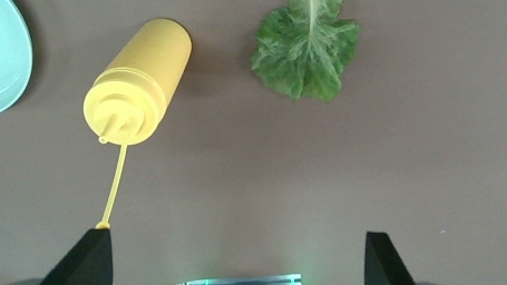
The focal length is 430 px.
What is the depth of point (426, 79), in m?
0.521
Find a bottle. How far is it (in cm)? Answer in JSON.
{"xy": [126, 104], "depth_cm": 33.8}
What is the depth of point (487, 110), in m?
0.539
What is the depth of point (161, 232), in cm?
62.4
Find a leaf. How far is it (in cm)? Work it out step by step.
Position in the image: (304, 51)
Endpoints: (270, 12), (354, 48)
Span in pixels = √((354 − 270)² + (48 − 12)²) = 91 px
True span ≈ 10.6 cm
Depth = focal length × true span / span in pixels = 430 × 10.6 / 91 = 50.1 cm
